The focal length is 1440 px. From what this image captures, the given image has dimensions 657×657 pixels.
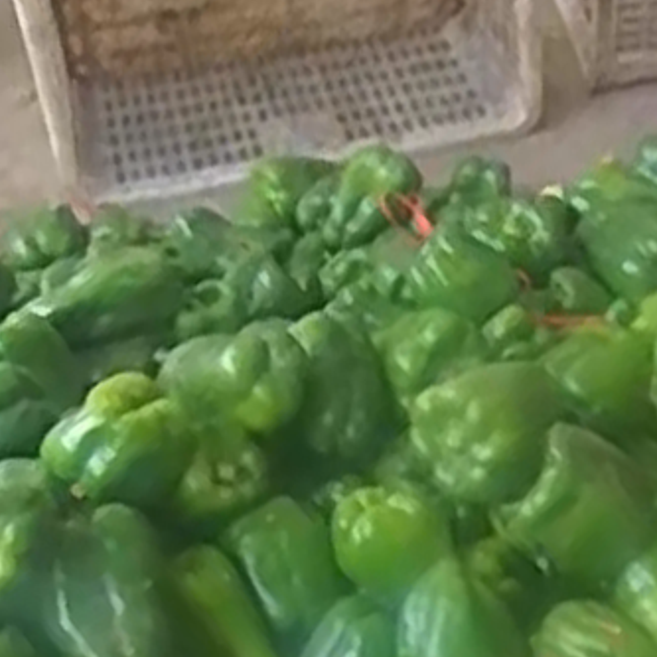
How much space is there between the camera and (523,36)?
1.793 meters

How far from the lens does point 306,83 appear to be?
6.570 ft

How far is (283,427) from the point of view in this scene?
107.6 cm

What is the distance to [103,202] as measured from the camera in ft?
5.662

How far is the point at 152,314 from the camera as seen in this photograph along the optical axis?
4.210ft

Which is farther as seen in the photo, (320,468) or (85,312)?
(85,312)

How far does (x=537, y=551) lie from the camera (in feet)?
3.347

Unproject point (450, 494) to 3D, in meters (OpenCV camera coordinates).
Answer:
(0.089, 0.120, 1.042)

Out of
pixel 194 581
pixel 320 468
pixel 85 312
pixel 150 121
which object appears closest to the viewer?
pixel 194 581

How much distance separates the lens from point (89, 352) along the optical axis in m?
1.267

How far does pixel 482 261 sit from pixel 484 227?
0.140 m

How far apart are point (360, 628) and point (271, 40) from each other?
50.74 inches

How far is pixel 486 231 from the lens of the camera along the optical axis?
4.727ft

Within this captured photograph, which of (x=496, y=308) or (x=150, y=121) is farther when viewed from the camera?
(x=150, y=121)

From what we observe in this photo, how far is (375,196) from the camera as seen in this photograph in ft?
4.822

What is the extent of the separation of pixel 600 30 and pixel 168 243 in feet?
2.366

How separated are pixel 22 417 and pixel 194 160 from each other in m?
0.840

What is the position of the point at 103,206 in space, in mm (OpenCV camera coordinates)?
(-264, -144, 1724)

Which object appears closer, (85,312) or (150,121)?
(85,312)

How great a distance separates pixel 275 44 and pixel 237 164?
368 millimetres

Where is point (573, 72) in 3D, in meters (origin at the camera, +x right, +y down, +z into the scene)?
(0.340, -0.356, 2.002)

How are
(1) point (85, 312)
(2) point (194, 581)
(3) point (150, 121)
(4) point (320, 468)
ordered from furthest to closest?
1. (3) point (150, 121)
2. (1) point (85, 312)
3. (4) point (320, 468)
4. (2) point (194, 581)

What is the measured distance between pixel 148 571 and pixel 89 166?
977 mm
